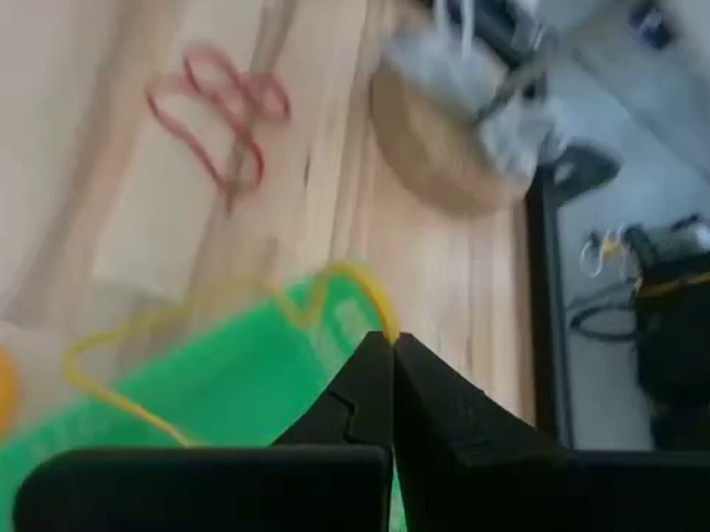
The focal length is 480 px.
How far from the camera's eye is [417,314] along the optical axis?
301 mm

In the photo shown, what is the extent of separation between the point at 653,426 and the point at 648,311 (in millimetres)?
491

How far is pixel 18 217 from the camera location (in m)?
0.192

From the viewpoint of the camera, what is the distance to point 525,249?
1.272 feet

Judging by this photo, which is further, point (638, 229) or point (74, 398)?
point (638, 229)

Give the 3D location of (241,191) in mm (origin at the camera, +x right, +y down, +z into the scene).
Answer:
(-60, -40, 255)

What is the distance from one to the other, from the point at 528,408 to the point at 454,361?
7.5cm

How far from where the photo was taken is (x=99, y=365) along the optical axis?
0.635 ft

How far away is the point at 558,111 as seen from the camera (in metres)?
0.317

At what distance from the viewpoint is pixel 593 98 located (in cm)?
264.9

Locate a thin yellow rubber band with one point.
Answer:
[198,333]

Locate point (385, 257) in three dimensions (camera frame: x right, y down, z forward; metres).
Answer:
(0.019, -0.005, 0.300)

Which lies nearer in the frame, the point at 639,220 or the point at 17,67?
the point at 17,67

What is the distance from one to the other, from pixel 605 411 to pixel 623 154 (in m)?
1.526

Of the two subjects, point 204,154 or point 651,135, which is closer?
point 204,154

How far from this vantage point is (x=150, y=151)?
0.233 metres

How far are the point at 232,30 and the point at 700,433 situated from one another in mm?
2292

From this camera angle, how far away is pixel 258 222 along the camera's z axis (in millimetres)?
255
